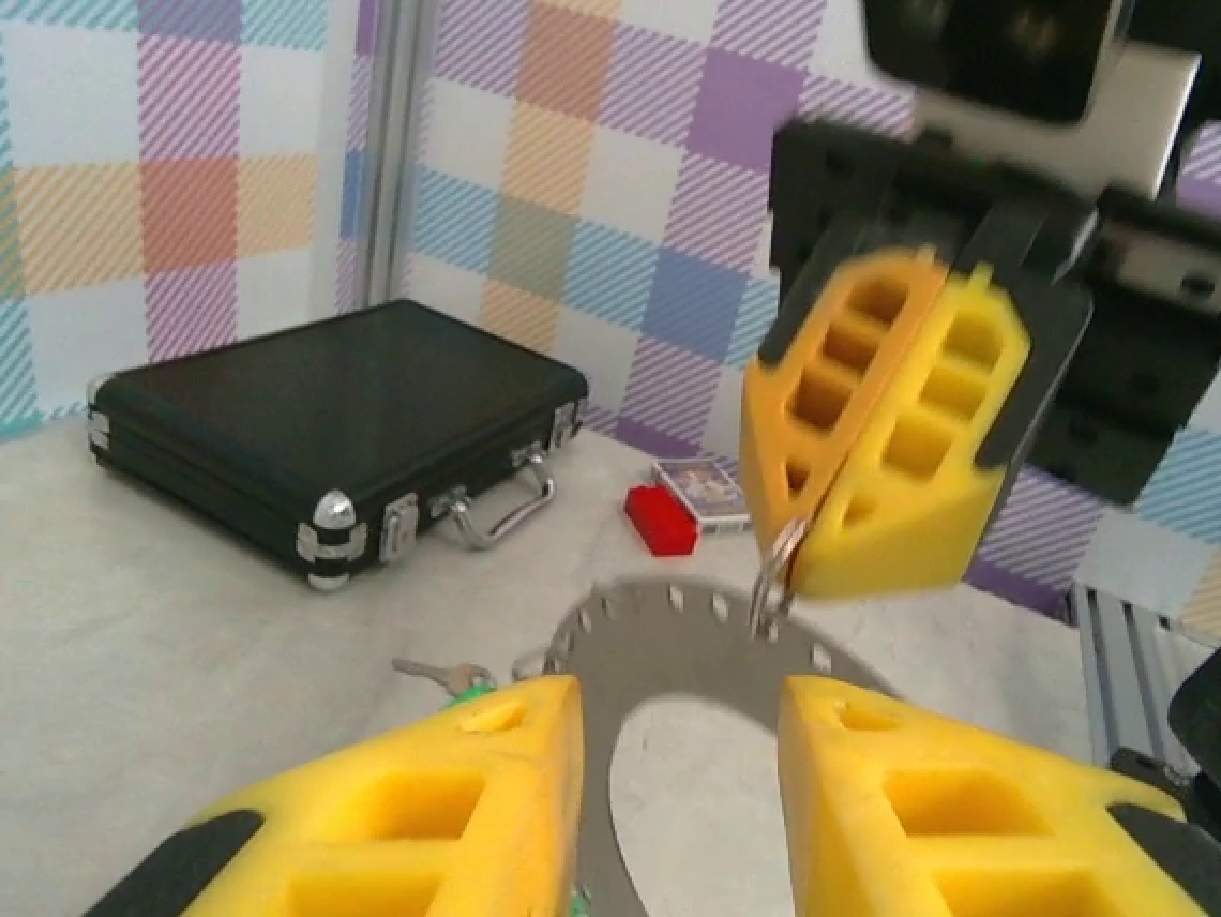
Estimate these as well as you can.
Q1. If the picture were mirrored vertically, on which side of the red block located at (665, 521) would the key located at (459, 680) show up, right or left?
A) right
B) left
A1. B

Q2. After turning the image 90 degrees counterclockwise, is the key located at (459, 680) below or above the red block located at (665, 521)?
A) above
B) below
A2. B

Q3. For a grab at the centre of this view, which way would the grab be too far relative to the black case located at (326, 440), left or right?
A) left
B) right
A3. B

